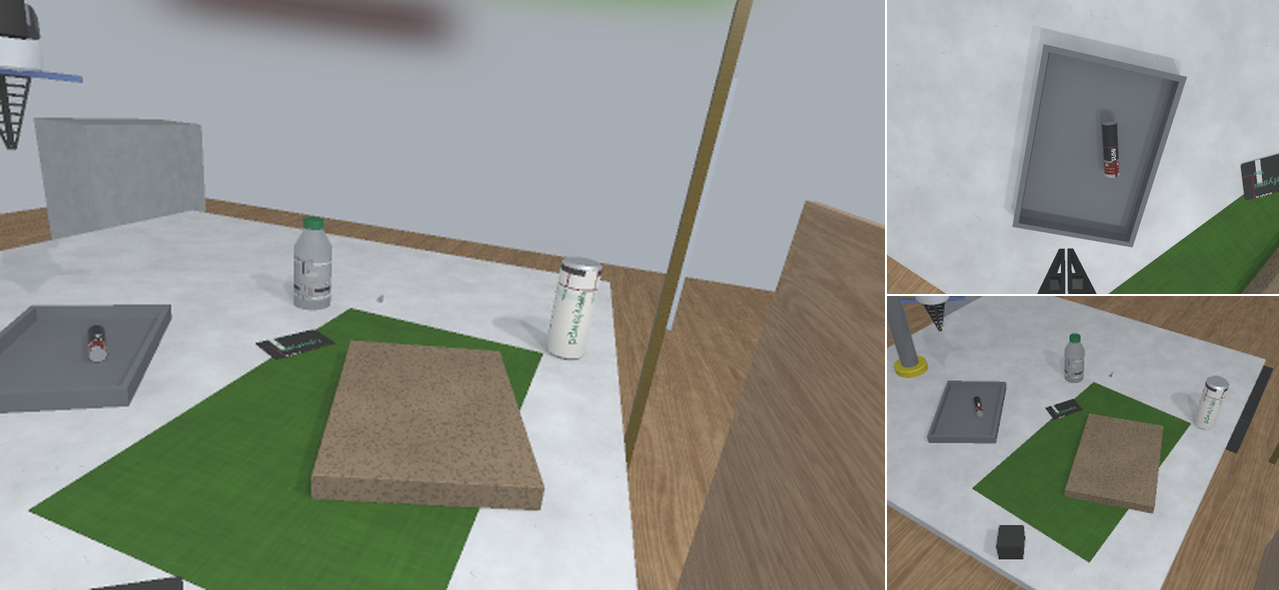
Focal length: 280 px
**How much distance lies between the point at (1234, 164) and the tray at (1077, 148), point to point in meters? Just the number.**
0.203

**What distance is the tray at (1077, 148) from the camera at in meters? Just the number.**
0.345

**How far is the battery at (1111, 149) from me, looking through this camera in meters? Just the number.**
0.328

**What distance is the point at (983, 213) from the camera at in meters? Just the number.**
0.368

